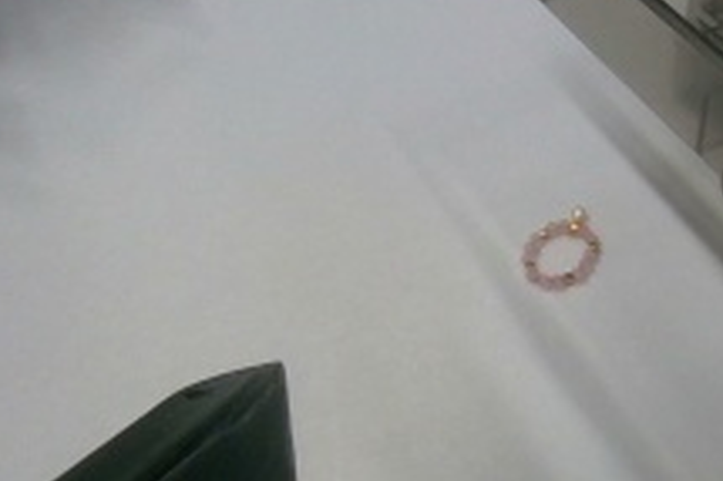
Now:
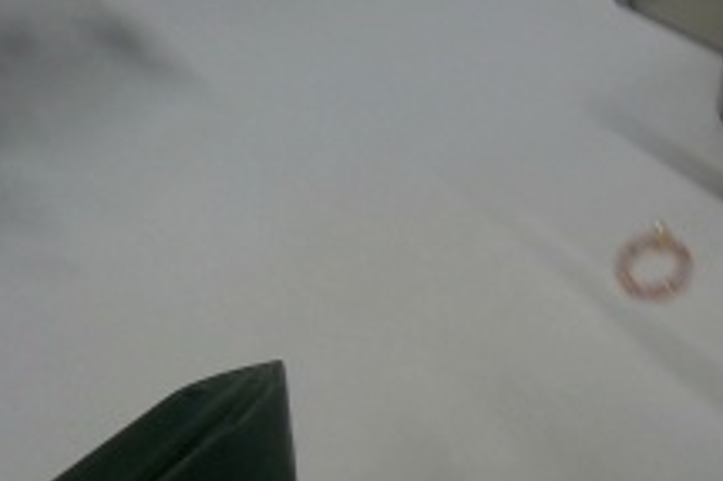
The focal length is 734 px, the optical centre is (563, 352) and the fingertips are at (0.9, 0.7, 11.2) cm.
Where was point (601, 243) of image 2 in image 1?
[516, 225]
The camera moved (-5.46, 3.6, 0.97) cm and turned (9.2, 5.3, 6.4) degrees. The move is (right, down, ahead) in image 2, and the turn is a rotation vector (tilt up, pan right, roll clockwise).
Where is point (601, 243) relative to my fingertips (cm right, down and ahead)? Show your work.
In image 1: (516, 225)
Lens distortion: small
With the camera's turn undone = (516, 225) rotated by (-9.2, -5.3, -6.4) degrees = (441, 353)
Disparity in x = 441 - 601 = -160 px
Pixels from centre = 441 - 563 = -122 px
Depth = (focal length * move right - pixels from centre * move ahead) / disparity = (734 * (-5.46) - (-122) * 0.97) / (-160) = (-4007.64 - (-118.34)) / (-160) = -3889.3 / (-160) = 24.3 cm
Right of the camera = (x - centre x) * depth / focal length = (601 - 563) * 24.3 / 734 = 1.3 cm
Down from the camera = (y - centre y) * depth / focal length = (243 - 352) * 24.3 / 734 = -3.6 cm
From the fingertips = (right, down, depth) - fingertips = (1.3, -3.6, 24.3) - (0.9, 0.7, 11.2) = (0.4, -4.3, 13.1) cm
Is that point where the fingertips would close? no
